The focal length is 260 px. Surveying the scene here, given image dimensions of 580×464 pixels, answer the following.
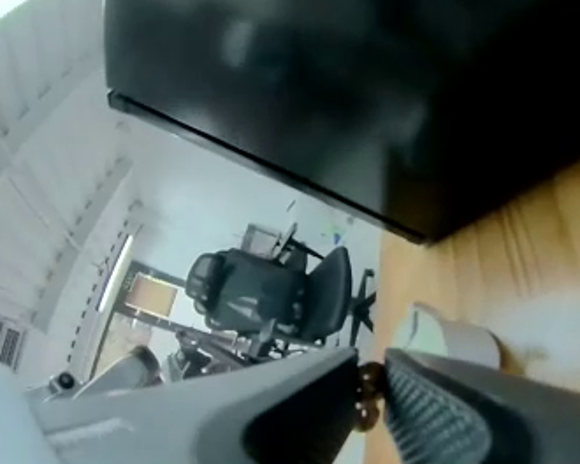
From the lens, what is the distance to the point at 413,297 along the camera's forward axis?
14.77 inches

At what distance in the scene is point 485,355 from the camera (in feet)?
0.64

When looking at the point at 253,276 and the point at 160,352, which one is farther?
the point at 160,352

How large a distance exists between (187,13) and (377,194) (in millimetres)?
269

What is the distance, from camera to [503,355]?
201 millimetres

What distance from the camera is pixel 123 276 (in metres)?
5.04

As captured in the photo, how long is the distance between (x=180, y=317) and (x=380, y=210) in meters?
5.51

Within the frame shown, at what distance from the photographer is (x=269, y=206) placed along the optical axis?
144.20 inches

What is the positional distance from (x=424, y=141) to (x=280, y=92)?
0.478ft

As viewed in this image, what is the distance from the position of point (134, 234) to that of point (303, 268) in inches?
168.75

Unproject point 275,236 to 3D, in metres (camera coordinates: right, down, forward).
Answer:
(-0.240, 0.070, 4.310)

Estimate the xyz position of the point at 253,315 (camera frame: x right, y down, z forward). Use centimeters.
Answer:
(-22.9, 50.3, 161.9)

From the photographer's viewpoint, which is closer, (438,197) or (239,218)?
(438,197)

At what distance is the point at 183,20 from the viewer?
0.19 m

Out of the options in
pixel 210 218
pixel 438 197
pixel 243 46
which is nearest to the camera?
pixel 243 46

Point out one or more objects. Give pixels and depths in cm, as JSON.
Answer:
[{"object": "container", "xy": [445, 333], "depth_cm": 19.9}]

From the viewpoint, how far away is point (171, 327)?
4.98m

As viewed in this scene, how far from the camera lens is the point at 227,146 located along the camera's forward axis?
30.9 cm
